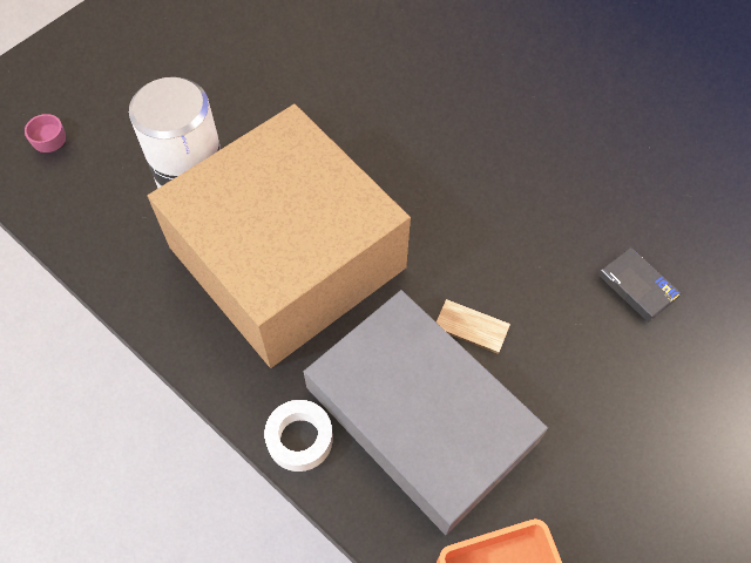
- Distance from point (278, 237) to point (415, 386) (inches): 6 inches
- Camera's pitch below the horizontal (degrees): 62°
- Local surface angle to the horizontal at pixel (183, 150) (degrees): 90°
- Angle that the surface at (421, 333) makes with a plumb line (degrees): 90°
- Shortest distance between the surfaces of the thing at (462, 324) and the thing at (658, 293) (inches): 4 inches
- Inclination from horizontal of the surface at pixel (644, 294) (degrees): 0°
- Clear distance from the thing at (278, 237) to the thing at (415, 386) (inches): 1 inch
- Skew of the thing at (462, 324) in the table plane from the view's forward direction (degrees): 67°
